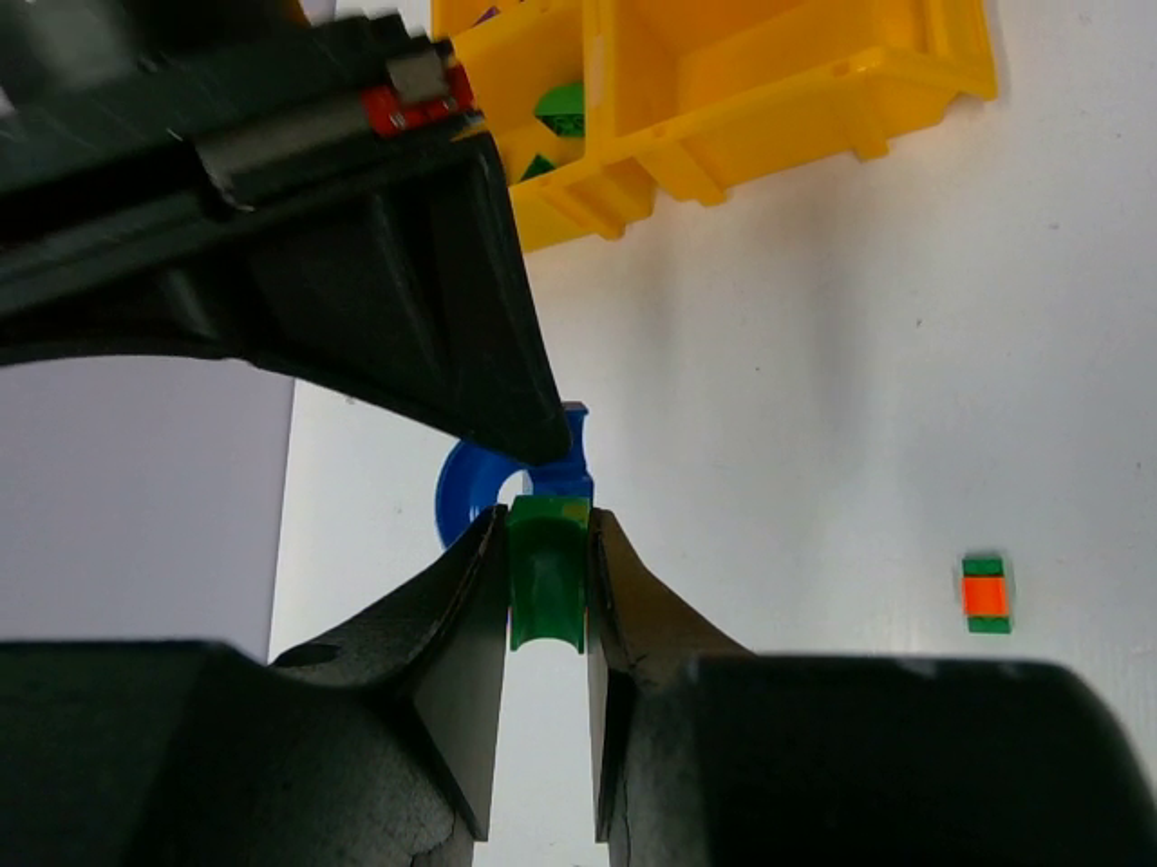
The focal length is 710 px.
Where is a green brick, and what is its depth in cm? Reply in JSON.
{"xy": [978, 624], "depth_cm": 30.3}
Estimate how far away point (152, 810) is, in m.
0.030
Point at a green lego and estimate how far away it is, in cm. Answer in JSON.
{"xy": [545, 524], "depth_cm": 13.2}
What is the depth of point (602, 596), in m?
0.097
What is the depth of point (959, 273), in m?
0.335
